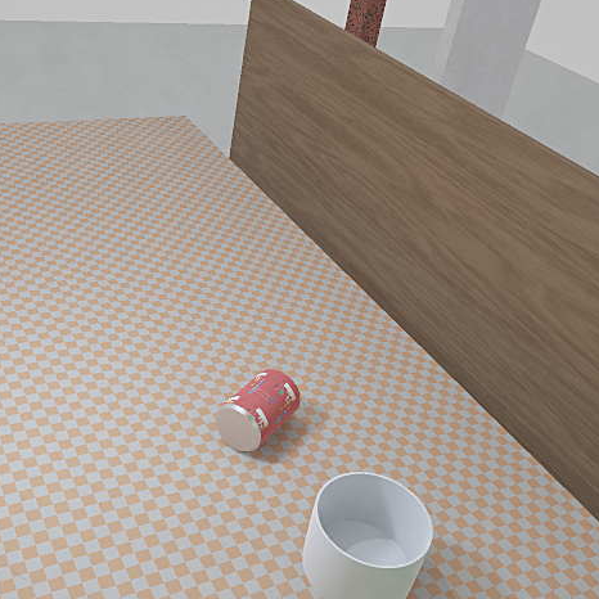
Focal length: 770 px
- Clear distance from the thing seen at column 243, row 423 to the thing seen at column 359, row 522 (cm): 13
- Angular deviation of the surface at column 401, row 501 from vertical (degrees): 1
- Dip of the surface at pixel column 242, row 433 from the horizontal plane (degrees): 90
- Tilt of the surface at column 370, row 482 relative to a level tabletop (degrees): 89
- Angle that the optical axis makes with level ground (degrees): 33
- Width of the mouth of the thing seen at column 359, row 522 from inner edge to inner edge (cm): 13
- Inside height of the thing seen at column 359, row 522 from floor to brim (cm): 8
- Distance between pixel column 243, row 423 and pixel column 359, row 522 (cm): 19
